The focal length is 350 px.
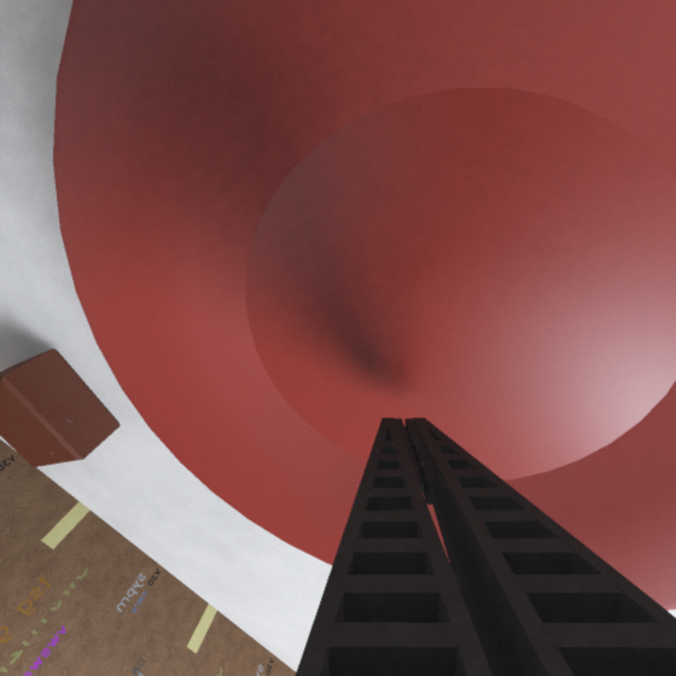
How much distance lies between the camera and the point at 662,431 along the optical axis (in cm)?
9.7

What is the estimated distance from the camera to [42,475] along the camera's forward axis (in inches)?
16.43

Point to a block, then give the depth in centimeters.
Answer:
(51,412), 15.4 centimeters

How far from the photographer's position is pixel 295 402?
13.3cm

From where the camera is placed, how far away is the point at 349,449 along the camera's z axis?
13.8 cm

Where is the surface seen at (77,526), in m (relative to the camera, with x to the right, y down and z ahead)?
(-0.310, 0.225, 0.420)

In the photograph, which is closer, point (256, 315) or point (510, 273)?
point (510, 273)

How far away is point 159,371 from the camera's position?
4.86 inches

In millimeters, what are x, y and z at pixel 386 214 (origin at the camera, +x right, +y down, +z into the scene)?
(12, -32, 90)

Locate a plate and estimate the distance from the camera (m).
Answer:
(386,246), 0.094 m

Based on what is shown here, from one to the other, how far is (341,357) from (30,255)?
128 mm

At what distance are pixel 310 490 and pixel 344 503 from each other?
1.5 cm

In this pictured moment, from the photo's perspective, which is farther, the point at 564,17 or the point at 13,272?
the point at 13,272

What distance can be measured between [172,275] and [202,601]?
21.70 inches

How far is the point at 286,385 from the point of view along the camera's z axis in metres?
0.129

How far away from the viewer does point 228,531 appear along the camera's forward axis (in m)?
0.207

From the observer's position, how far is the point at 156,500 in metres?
0.212

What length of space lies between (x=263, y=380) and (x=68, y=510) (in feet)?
1.492

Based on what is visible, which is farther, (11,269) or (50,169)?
(11,269)
